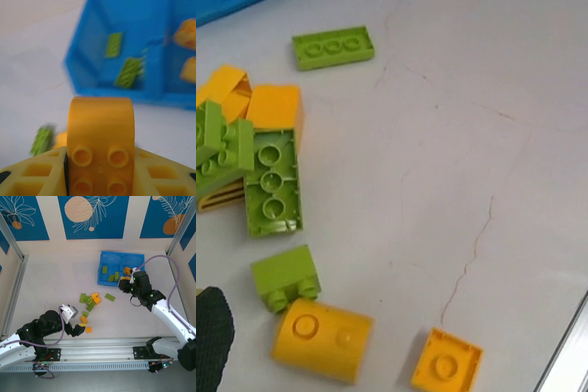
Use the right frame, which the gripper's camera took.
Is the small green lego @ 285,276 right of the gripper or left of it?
Left.
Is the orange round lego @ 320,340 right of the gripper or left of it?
Left.
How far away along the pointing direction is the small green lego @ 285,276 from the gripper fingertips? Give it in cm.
12.1 centimeters.
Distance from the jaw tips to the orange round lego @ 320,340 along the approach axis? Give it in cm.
9.6 centimeters.
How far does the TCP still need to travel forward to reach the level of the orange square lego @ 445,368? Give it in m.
0.102 meters.
